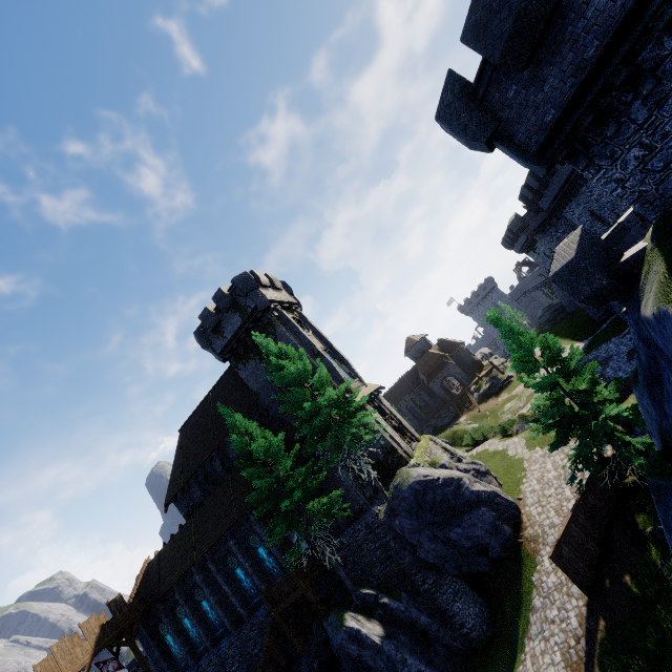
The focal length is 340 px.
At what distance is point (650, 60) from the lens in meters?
6.95

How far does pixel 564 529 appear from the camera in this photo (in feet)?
48.8

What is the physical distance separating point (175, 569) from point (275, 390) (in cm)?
1763

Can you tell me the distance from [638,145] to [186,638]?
41.3m

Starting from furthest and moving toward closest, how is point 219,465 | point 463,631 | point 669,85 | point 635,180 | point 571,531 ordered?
point 219,465 > point 463,631 > point 571,531 > point 635,180 > point 669,85

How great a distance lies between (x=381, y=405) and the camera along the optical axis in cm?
2889

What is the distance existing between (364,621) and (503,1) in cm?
2503

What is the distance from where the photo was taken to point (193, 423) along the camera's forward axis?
3428cm

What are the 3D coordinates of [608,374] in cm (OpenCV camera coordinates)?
(2470, 347, 3045)

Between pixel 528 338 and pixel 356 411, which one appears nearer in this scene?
pixel 528 338

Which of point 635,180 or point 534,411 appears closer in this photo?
point 635,180

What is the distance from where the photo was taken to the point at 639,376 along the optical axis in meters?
10.2

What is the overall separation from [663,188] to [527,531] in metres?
17.8

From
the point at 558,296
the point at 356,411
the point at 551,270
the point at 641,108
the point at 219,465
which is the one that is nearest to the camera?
the point at 641,108

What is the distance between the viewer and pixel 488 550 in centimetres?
1812

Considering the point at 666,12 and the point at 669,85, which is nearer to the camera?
the point at 666,12

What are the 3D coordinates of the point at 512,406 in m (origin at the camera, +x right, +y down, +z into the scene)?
(23.14, 9.27, 43.94)

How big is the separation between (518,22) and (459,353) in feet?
192

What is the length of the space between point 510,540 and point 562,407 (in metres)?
8.37

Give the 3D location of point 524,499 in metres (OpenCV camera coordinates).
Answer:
(11.36, 9.84, 20.25)

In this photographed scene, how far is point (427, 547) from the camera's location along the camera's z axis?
1830 cm

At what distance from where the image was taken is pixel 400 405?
2584 inches

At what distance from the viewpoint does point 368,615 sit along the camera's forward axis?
18.4 m
